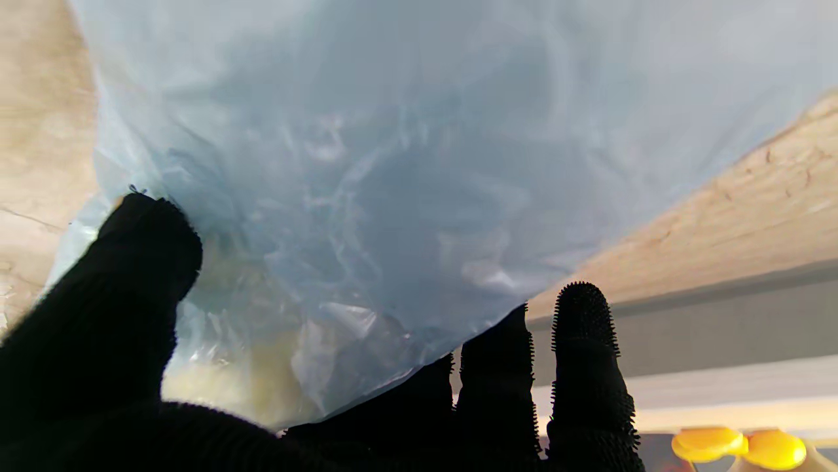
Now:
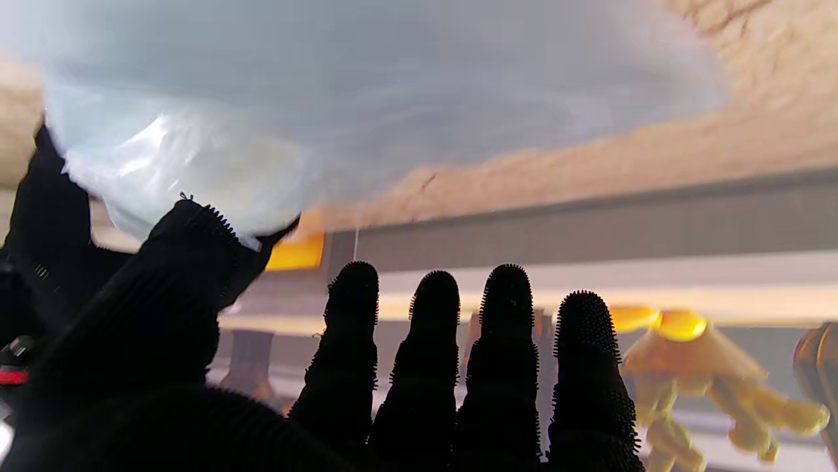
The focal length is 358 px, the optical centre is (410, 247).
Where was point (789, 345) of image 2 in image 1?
out of view
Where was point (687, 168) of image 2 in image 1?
[728, 268]
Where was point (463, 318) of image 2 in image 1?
hidden
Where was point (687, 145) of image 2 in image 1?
[725, 251]
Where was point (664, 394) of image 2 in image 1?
out of view
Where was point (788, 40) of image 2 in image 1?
[818, 159]
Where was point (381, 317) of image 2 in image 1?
hidden
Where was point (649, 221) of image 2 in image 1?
[700, 324]
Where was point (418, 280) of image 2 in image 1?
hidden
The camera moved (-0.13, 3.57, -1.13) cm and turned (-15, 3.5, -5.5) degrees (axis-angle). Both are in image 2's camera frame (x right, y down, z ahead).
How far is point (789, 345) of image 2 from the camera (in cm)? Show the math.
In image 1: out of view, so can't triangulate
Depth by eye ≈ 31.9 cm
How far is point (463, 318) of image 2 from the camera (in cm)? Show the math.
In image 1: hidden, so can't triangulate
Depth by eye ≈ 48.3 cm
